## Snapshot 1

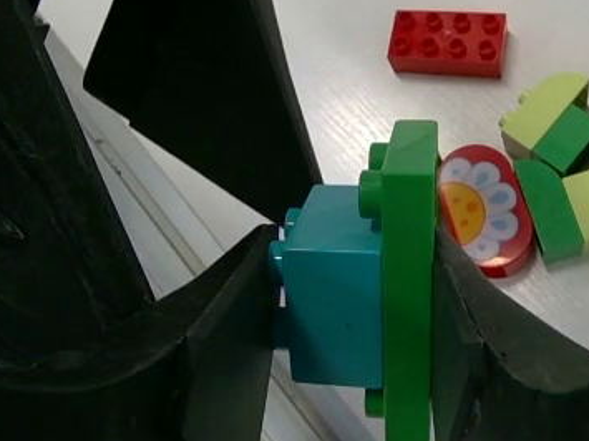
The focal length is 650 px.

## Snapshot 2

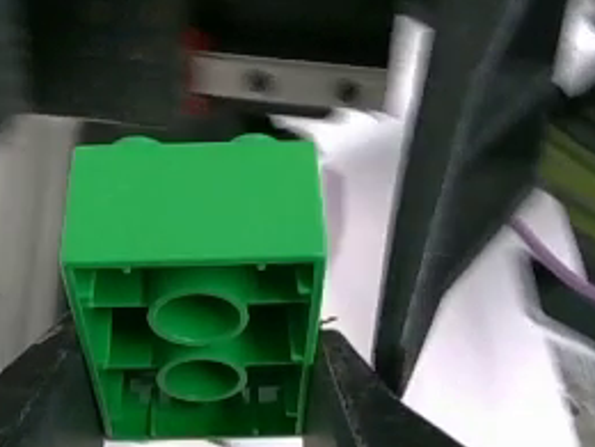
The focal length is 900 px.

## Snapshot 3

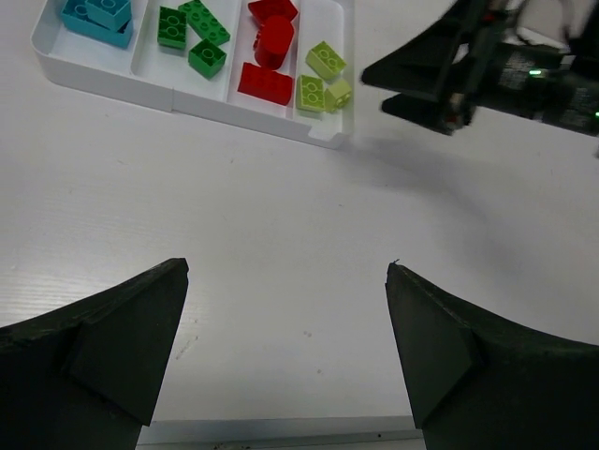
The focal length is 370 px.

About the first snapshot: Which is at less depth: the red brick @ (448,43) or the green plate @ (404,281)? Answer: green plate
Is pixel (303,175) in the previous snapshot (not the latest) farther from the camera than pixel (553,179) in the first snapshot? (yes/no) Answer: No
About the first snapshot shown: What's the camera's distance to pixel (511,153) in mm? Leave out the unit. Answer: 325
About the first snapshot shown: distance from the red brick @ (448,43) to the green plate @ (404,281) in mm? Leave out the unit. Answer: 253
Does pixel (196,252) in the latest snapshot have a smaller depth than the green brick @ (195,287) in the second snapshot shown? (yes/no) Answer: No
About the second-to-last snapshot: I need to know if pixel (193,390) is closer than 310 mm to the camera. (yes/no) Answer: Yes
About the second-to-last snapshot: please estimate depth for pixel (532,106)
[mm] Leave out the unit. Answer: 174
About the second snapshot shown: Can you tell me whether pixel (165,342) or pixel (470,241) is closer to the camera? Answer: pixel (165,342)
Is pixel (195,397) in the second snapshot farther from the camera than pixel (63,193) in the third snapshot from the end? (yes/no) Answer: Yes
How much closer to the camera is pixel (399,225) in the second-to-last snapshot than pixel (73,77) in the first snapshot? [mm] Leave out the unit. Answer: 328
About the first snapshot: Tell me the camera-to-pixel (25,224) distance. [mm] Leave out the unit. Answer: 102
